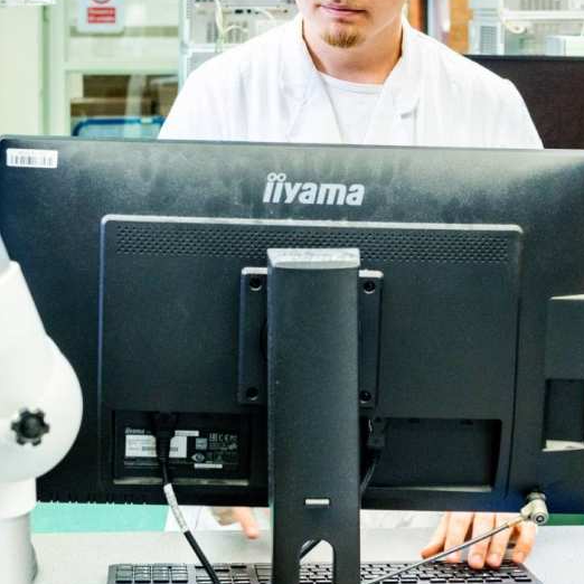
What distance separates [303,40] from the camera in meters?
1.89

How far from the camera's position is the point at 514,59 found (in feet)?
9.62

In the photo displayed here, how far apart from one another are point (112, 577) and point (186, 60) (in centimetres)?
361

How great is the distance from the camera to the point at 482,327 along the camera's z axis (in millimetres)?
1184

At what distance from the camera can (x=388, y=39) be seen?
188 cm

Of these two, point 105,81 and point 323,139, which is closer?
point 323,139

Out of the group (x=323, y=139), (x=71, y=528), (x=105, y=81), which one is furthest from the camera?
(x=105, y=81)

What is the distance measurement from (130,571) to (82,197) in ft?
1.41

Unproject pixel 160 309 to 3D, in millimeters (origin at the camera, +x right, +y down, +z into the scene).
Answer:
(-107, 14, 1190)

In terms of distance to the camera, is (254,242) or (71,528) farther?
(71,528)

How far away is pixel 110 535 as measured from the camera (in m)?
1.63

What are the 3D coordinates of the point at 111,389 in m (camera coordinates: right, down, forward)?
(-0.15, 0.08, 1.21)

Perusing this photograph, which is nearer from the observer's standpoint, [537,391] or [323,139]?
[537,391]

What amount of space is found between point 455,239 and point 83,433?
356 millimetres

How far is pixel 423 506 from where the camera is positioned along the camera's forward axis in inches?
49.5

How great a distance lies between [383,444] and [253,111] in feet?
2.50

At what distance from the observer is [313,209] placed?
1187 millimetres

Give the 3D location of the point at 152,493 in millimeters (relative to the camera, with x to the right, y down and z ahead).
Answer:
(-118, 170, 1250)

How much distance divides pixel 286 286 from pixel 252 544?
54 centimetres

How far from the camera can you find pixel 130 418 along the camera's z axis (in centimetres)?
123

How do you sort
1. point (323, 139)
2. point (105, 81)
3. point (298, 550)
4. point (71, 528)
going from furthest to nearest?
point (105, 81) → point (71, 528) → point (323, 139) → point (298, 550)

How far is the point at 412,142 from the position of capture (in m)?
1.85

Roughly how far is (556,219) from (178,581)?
0.52 meters
